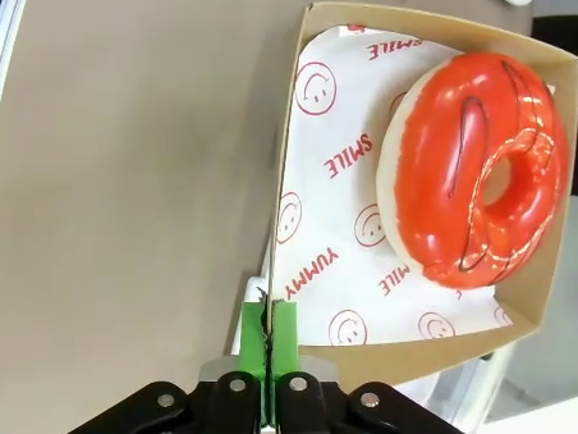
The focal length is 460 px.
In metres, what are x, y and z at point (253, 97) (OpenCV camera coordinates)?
(-0.032, -0.110, 0.418)

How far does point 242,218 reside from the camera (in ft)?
1.445

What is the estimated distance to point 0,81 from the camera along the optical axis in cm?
43.6

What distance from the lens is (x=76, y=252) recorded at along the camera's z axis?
0.381 meters

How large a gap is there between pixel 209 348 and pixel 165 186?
17.5cm

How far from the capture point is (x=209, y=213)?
426 mm

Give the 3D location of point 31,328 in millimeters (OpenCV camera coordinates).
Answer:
(-239, 106, 378)

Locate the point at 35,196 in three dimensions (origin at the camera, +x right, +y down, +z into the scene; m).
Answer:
(-0.217, -0.017, 0.356)

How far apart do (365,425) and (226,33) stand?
0.373 metres

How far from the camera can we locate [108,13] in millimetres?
345

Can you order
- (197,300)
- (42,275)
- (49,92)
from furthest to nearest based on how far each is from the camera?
(197,300), (42,275), (49,92)

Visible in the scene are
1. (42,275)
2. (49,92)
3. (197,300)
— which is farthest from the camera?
(197,300)

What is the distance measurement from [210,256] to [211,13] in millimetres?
227

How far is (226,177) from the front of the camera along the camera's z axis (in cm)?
42.5

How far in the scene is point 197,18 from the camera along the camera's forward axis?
1.240 ft

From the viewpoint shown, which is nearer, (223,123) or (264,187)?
(223,123)

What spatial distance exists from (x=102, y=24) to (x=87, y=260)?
20.8 cm

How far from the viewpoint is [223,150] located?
1.369ft

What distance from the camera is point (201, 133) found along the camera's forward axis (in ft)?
1.330

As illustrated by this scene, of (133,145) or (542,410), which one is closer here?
(133,145)

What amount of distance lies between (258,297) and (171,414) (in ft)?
1.153

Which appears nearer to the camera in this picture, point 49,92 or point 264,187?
point 49,92

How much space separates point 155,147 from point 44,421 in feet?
1.006
